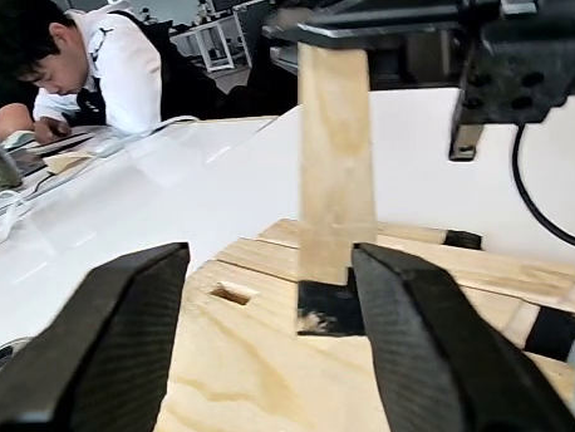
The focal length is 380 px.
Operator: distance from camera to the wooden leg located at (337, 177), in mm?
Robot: It's roughly 150 mm from the lens.
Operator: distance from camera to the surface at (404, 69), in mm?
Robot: It's roughly 171 mm from the lens.
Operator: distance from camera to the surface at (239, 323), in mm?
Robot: It's roughly 234 mm from the lens.
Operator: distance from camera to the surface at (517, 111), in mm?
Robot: It's roughly 162 mm from the lens.
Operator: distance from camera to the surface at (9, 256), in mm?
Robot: It's roughly 477 mm from the lens.
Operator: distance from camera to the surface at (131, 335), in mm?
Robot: It's roughly 64 mm from the lens.
